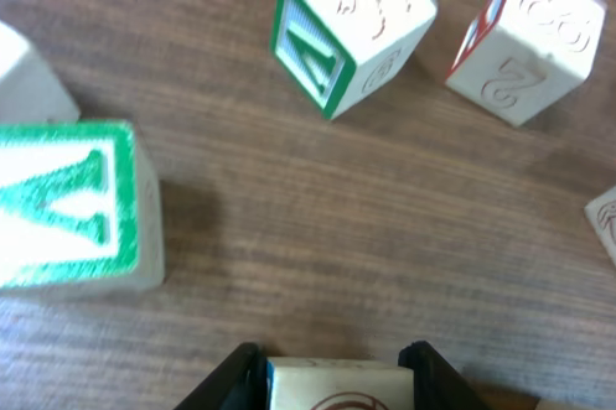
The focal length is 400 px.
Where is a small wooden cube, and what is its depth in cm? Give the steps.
Pixel: (340, 400)
Edge pixels: (269, 401), (413, 401)
Size in the image = 413 - 269 = 144 px
Physical size ≈ 2.9 cm
Distance from the camera = focal length · physical size / size in the image = 400 · 2.9 / 144 = 8.1 cm
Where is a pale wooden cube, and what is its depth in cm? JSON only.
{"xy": [345, 41], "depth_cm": 9.7}
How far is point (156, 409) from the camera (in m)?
0.09
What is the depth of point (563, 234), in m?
0.14
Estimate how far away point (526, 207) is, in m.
0.14
